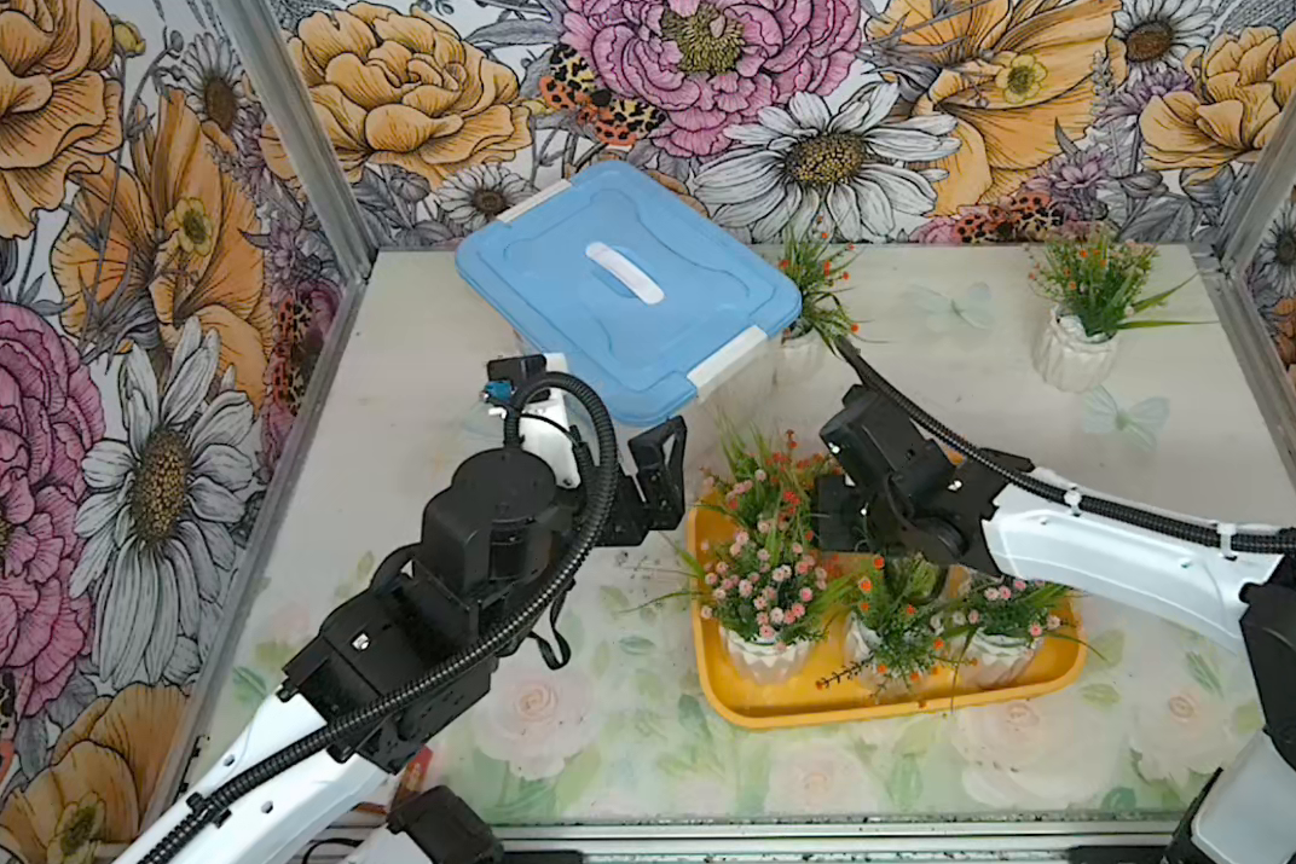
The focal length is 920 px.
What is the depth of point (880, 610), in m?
0.758
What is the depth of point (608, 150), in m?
1.171
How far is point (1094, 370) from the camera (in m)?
1.068
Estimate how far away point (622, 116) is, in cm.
112.7
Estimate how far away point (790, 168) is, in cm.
119.1
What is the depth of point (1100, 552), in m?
0.551
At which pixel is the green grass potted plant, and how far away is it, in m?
(1093, 278), 1.048 m
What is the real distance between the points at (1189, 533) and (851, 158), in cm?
75.6
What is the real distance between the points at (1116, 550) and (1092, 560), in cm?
2.1
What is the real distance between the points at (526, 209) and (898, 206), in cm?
49.5
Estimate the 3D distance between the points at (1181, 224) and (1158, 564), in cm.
86.4
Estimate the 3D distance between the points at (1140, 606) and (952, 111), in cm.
72.2
